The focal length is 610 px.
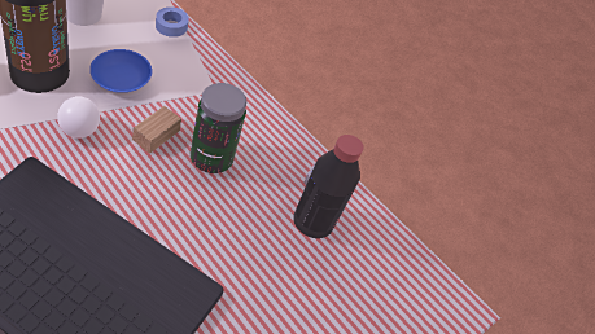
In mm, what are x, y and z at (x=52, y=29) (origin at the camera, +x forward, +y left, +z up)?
(762, 322, 183)

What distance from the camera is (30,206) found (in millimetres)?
706

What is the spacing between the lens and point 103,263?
687 millimetres

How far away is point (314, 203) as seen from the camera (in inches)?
29.56

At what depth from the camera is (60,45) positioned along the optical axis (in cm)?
79.6

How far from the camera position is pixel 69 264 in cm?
67.3

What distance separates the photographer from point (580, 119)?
7.255 feet

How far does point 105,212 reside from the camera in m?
0.728

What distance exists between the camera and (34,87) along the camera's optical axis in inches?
32.39

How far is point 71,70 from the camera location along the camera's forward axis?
87.5 cm
